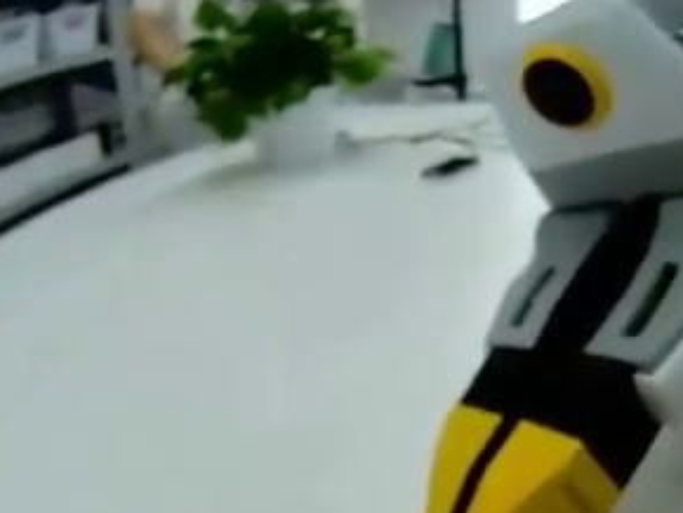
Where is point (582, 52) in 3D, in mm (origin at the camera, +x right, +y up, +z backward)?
(61, 60, -119)

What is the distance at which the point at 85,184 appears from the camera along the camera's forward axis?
256.8 centimetres

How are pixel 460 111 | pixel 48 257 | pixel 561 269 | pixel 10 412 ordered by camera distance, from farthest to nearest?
pixel 460 111 > pixel 48 257 > pixel 10 412 > pixel 561 269

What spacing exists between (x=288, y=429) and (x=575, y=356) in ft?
0.473

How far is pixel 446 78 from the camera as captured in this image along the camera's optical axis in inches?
78.93

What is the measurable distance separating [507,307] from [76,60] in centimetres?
241.6

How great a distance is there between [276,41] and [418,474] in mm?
699

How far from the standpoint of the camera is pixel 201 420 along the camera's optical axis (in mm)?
235

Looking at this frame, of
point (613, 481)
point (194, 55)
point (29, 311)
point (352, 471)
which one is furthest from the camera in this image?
point (194, 55)

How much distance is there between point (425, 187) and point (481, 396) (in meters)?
0.496

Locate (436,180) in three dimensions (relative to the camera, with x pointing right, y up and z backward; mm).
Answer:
(119, 102, -641)

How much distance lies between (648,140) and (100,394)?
11.79 inches

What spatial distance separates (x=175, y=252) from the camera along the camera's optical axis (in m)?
0.500

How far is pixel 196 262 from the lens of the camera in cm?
46.1

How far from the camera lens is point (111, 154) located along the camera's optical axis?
8.485 ft

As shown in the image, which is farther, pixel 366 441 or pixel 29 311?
pixel 29 311

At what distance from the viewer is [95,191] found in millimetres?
1093

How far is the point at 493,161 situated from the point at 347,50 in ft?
0.952

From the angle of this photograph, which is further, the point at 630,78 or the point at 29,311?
the point at 29,311

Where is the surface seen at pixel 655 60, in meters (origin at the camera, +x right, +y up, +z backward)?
(0.077, 0.058, -0.107)

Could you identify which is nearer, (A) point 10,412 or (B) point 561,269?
(B) point 561,269

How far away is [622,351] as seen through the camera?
0.104 m

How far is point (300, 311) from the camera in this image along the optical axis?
331 mm
